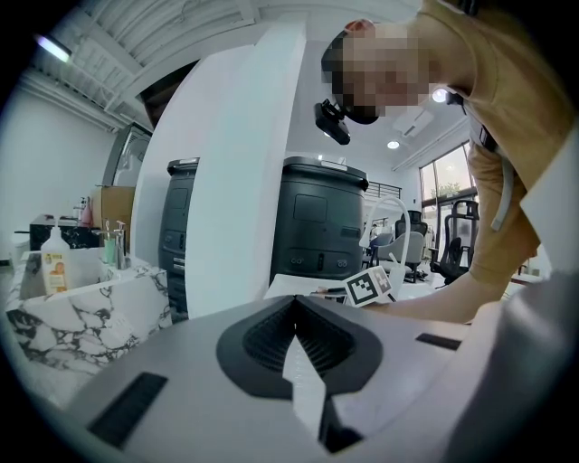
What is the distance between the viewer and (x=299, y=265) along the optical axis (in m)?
0.625

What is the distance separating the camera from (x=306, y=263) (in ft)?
2.055

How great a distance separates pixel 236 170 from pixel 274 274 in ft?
1.569

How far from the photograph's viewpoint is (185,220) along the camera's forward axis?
658mm

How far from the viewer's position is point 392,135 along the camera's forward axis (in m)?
3.783

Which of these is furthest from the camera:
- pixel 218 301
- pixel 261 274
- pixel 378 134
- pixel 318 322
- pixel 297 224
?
pixel 378 134

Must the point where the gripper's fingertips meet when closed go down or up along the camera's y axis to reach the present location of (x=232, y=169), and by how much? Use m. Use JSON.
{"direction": "up", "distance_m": 0.214}

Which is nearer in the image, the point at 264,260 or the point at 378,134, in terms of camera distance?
the point at 264,260

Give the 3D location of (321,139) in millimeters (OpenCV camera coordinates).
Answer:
(1229, -3731, 4952)

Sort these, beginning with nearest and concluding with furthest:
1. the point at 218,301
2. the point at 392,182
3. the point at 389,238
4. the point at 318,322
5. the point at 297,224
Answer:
the point at 318,322
the point at 218,301
the point at 297,224
the point at 389,238
the point at 392,182

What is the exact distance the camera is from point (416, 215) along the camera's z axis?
1.492 meters

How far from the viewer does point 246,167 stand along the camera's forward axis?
0.326 meters

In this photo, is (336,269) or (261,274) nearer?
(261,274)

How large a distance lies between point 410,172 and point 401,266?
7.148 m

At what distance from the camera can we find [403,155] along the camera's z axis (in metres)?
4.485

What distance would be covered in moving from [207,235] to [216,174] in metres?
0.169

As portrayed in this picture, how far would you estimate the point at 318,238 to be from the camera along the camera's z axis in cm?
63.2

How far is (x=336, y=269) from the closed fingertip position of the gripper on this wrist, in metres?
0.594

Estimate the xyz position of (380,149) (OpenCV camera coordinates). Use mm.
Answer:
(3722, -3381, 4638)

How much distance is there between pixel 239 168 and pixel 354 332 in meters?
0.384

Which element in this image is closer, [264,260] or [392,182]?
[264,260]

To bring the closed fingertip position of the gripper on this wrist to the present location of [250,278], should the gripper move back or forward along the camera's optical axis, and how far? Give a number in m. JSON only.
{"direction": "forward", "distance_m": 0.218}

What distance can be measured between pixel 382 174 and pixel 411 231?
16.710ft

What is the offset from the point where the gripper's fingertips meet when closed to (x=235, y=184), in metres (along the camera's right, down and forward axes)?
(-0.153, -0.172, 0.217)

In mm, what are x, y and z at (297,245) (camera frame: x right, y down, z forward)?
(25, 73, 626)

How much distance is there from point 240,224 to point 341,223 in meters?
0.495

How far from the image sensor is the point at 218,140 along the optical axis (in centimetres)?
33.1
